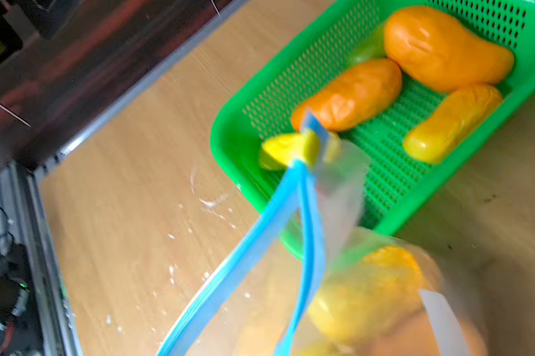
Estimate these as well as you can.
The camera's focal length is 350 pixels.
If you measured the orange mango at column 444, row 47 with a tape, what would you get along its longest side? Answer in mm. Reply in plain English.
Taking its longest dimension, the orange mango at column 444, row 47 measures about 146 mm.
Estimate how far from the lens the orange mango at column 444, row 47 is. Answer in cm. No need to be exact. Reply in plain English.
The range from the camera to the orange mango at column 444, row 47 is 41 cm.
